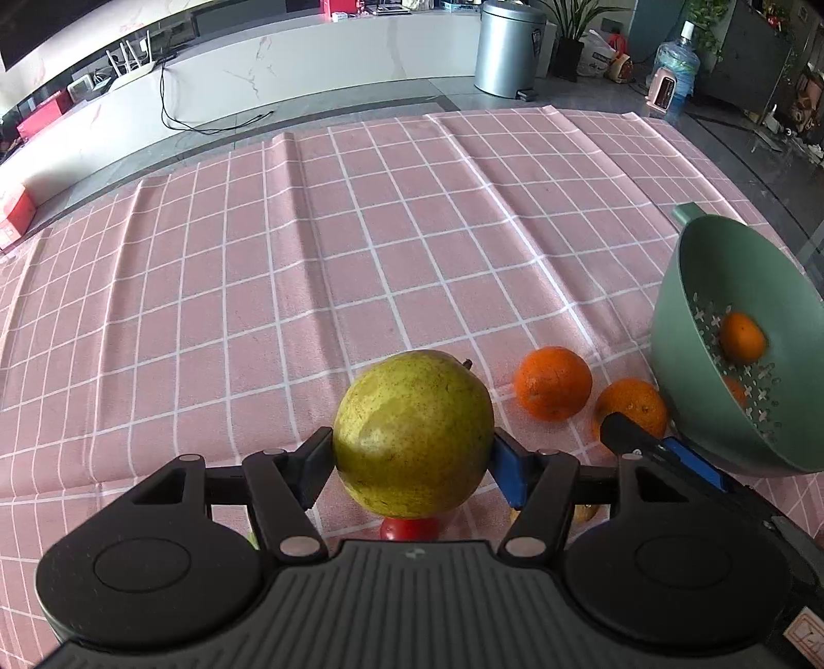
Is the large yellow-green pear small enough across to fit a 3 cm opening?
Answer:
no
What's the depth to the metal bin in centimetres?
Answer:
~106.3 cm
Compare the depth of the pink checked tablecloth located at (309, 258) and the large yellow-green pear. Which is farther?
Answer:
the pink checked tablecloth
Estimate the distance that separates the metal bin located at (507, 48) and the white counter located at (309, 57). (Unit: centimetres)
Answer:
~72.7 cm
